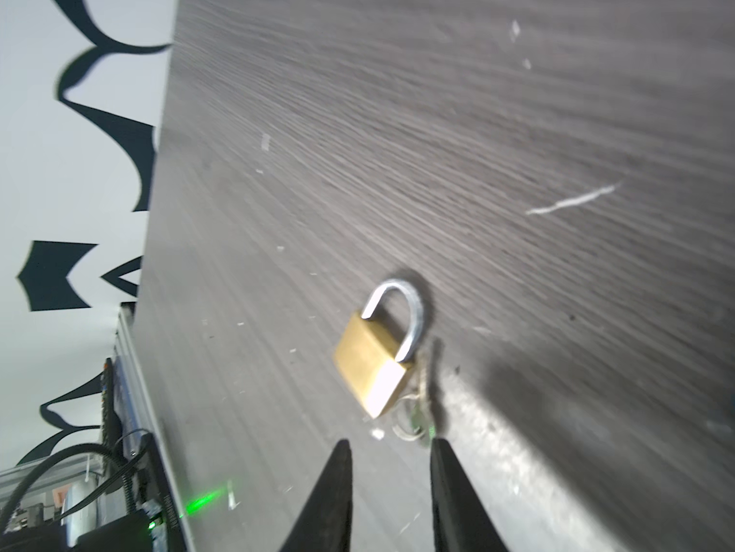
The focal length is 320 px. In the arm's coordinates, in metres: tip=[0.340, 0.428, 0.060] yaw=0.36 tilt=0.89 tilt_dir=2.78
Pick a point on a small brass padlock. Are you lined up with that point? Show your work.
Small brass padlock: pixel (370, 356)
Going straight down, the gripper lands at: (454, 420)
Error right in the picture: about -0.033 m
Error up in the picture: about 0.020 m
Picture right, in the arm's axes = (cos(yaw), sin(yaw)) = (cos(0.36), sin(0.36)) = (0.936, 0.352)
Picture up, in the arm's axes = (-sin(yaw), cos(yaw)) = (-0.352, 0.936)
Move = error right * picture right + error up * picture up = -0.033 * (0.936, 0.352) + 0.020 * (-0.352, 0.936) = (-0.038, 0.007) m
Goal = tip + move = (0.340, 0.428) + (-0.038, 0.007) = (0.302, 0.435) m
Distance to move = sqrt((-0.038)^2 + 0.007^2) = 0.039 m
Lined up (within 0.02 m)? 0.039 >= 0.02, so no
